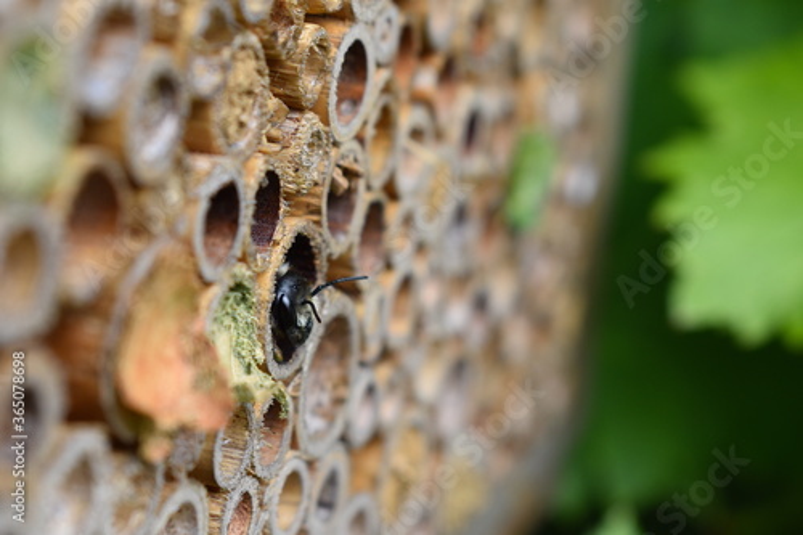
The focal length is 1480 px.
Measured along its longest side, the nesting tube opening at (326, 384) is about one centimetre.
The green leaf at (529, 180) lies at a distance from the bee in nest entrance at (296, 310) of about five centimetres.
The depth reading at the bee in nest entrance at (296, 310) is nine centimetres.
